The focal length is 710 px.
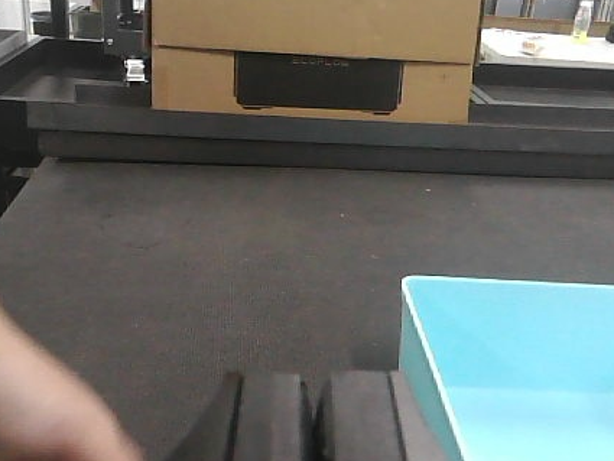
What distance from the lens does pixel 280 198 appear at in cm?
92.8

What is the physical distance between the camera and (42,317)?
2.126 ft

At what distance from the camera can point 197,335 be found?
63.7 cm

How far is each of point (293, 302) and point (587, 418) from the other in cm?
27.6

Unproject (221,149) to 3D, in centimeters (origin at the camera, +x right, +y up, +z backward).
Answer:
(-12.0, 11.4, -100.0)

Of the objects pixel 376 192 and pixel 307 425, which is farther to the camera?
pixel 376 192

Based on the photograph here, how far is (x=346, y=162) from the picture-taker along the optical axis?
103.0cm

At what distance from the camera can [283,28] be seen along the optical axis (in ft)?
3.165

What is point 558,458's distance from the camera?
20.73 inches

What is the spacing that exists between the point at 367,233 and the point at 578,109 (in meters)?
0.621

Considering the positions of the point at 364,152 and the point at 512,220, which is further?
the point at 364,152

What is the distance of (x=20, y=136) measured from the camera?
1.272 meters

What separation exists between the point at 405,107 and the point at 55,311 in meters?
0.588

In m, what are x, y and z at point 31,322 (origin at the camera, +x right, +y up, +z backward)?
(-0.245, -0.082, -0.639)

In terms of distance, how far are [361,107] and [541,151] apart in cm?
27.2

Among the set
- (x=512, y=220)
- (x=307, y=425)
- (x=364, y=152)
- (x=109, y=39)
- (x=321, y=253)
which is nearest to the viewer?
(x=307, y=425)

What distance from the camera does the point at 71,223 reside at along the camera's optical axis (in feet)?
2.706

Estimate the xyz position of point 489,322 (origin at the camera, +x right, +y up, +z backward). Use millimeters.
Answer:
(142, -72, -561)

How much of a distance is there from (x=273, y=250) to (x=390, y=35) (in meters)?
0.385

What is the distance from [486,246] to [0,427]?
62.1 cm

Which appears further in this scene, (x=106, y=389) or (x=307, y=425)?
(x=106, y=389)

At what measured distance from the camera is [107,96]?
1114mm

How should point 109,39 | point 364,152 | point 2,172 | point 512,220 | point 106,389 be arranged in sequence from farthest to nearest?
point 109,39 > point 2,172 > point 364,152 > point 512,220 > point 106,389
